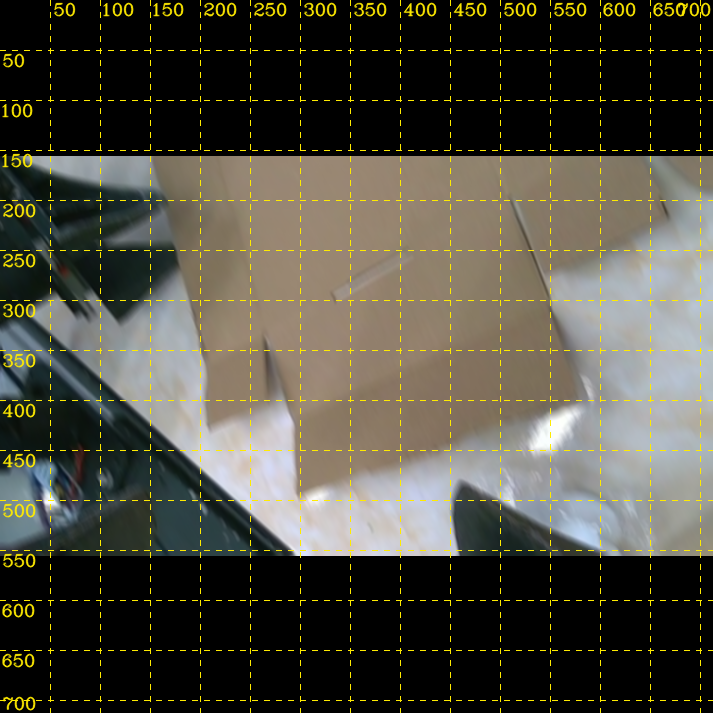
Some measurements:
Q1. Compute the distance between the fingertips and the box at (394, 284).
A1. 203 mm.

